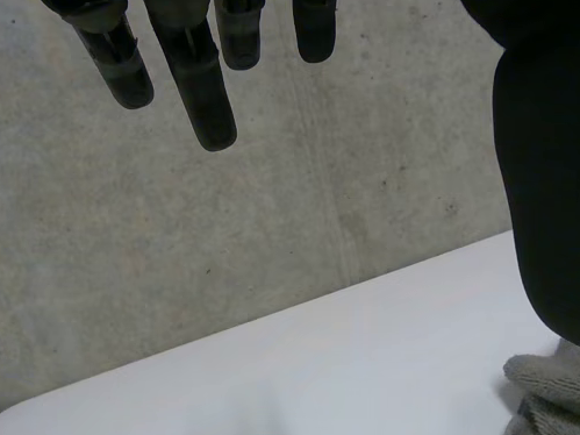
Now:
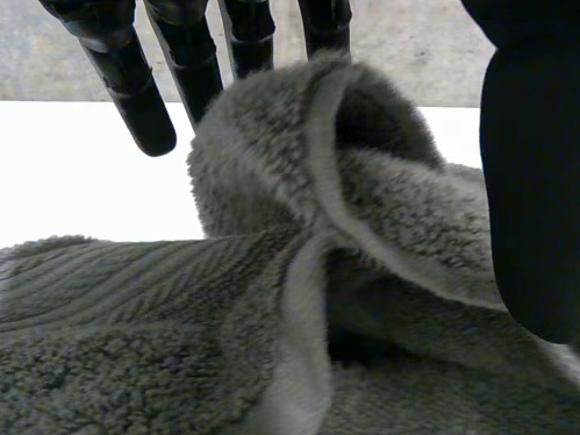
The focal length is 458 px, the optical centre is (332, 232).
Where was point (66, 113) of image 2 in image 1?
[196, 356]
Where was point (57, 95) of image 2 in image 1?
[181, 340]
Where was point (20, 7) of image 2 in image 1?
[146, 287]
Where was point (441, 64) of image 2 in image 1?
[469, 208]
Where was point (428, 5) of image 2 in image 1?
[444, 171]
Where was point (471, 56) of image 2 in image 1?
[491, 193]
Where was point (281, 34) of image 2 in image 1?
[337, 234]
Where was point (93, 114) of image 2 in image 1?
[216, 351]
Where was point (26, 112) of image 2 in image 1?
[167, 366]
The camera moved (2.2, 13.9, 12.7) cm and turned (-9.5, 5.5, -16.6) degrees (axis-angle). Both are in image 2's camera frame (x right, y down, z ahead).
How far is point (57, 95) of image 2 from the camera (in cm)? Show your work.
Same point in image 1: (181, 340)
Lens distortion: small
Corrected for the turn = (181, 340) rotated by (9.5, -5.5, 16.6) degrees = (120, 211)
Disparity in y = 211 - 95 = 116 px
Pixels from centre = 211 - 232 = -21 px
Depth = (focal length × move down - pixels from centre × move ahead) / disparity = (458 × 13.9 - (-21) × 12.7) / 116 = (6366.2 - (-266.7)) / 116 = 6632.9 / 116 = 57.2 cm
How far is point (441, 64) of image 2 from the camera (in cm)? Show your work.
Same point in image 1: (469, 208)
Lens distortion: small
Corrected for the turn = (469, 208) rotated by (9.5, -5.5, 16.6) degrees = (437, 167)
Disparity in y = 167 - 64 = 103 px
Pixels from centre = 167 - 232 = -65 px
Depth = (focal length × move down - pixels from centre × move ahead) / disparity = (458 × 13.9 - (-65) × 12.7) / 103 = (6366.2 - (-825.5)) / 103 = 7191.7 / 103 = 69.8 cm
